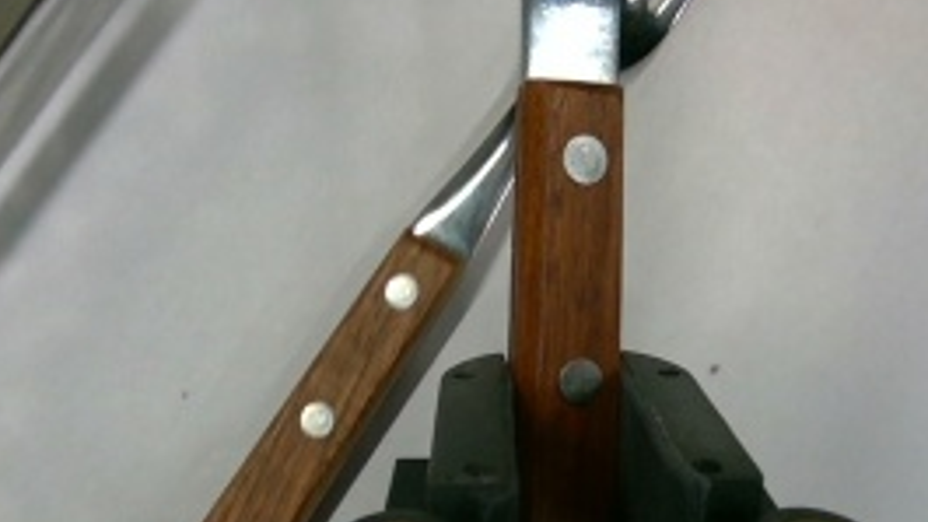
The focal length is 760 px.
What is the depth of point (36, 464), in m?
0.14
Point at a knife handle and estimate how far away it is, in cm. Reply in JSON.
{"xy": [565, 296], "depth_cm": 8.2}
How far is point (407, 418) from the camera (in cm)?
14.3
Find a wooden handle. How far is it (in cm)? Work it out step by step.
Location: (316, 418)
Opposite edges: (270, 429), (334, 472)
Size in the image = √((334 - 270)² + (472 - 429)²) = 77 px
Actual size ≈ 1.4 cm
Depth = focal length · actual size / size in the image = 760 · 1.4 / 77 = 13.8 cm
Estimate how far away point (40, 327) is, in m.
0.14
